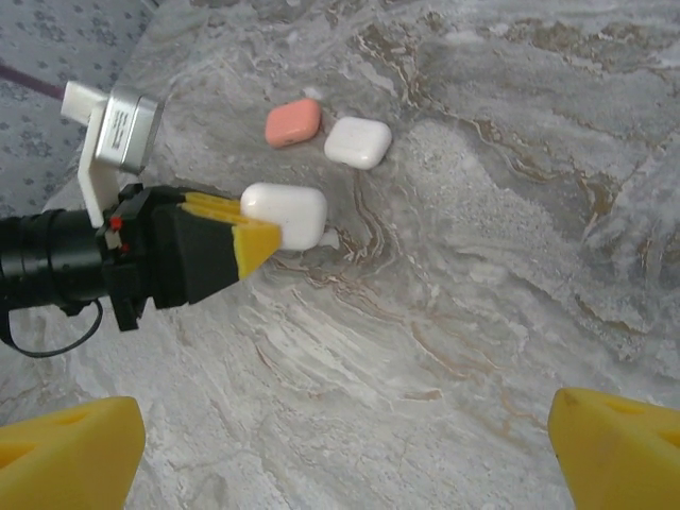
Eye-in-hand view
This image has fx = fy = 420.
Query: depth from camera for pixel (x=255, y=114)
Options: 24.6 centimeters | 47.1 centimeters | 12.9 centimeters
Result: 47.1 centimeters
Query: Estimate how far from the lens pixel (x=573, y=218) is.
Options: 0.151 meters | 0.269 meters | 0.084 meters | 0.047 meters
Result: 0.269 meters
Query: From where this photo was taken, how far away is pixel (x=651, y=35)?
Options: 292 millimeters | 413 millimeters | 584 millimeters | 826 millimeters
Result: 292 millimeters
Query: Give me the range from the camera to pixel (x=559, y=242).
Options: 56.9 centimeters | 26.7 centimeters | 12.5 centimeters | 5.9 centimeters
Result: 26.7 centimeters
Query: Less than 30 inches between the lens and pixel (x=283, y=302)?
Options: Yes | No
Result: Yes
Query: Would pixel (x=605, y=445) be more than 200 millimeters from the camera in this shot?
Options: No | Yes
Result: No
